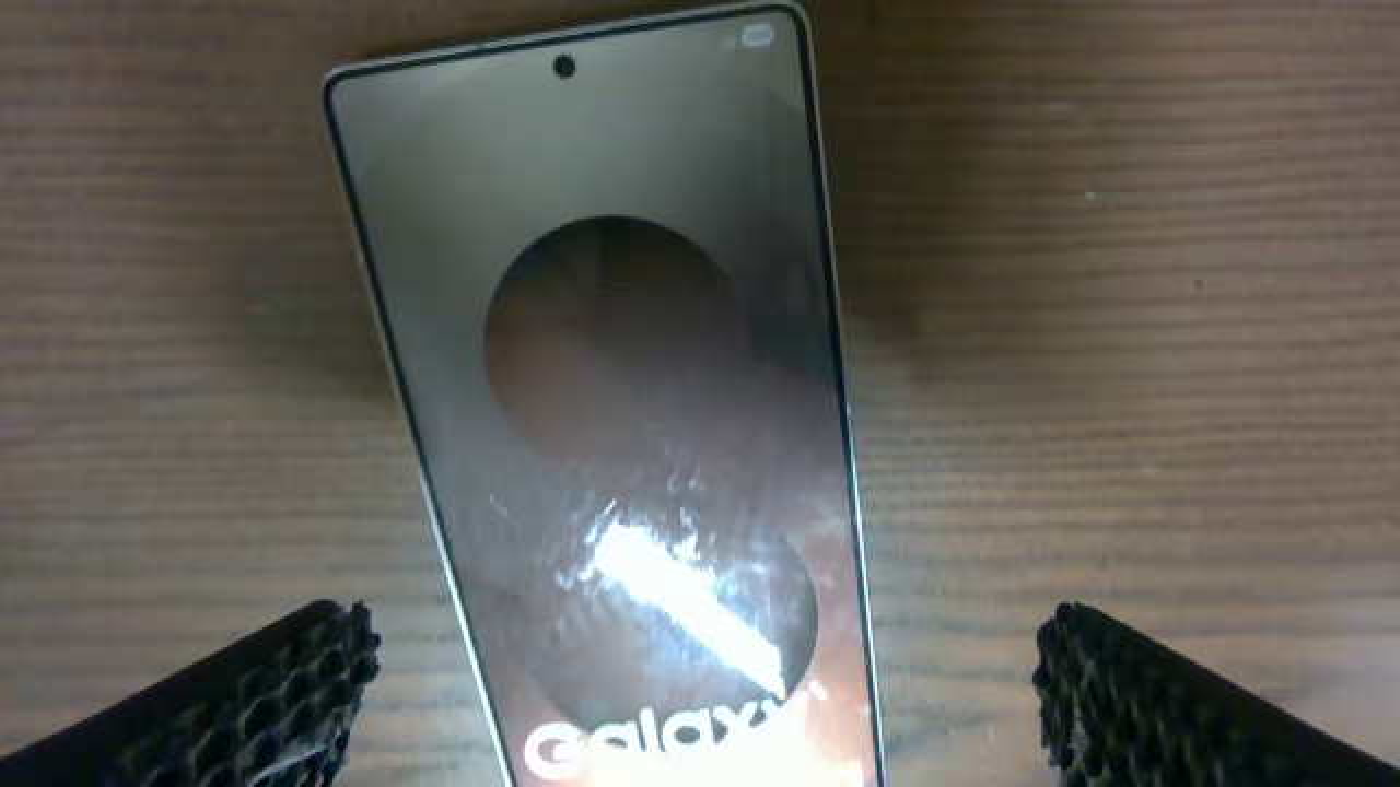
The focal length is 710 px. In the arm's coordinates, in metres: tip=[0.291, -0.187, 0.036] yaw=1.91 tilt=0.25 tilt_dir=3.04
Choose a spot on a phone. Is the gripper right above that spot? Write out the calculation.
Phone: at (585, 175)
Spot straight below the gripper: (679, 537)
Offset right in the image: about -0.015 m
Offset up in the image: about 0.063 m
Image right, in the arm's axes = (cos(yaw), sin(yaw)) = (cos(1.91), sin(1.91)) = (-0.333, 0.943)
Image up, in the arm's axes = (-sin(yaw), cos(yaw)) = (-0.943, -0.333)
Move = offset right * image right + offset up * image up = -0.015 * (-0.333, 0.943) + 0.063 * (-0.943, -0.333) = (-0.054, -0.035) m
Target = tip + move = (0.291, -0.187) + (-0.054, -0.035) = (0.237, -0.222) m
Length of the move = sqrt((-0.054)^2 + (-0.035)^2) = 0.064 m
Lined up (within 0.02 m)? 0.064 >= 0.02, so no
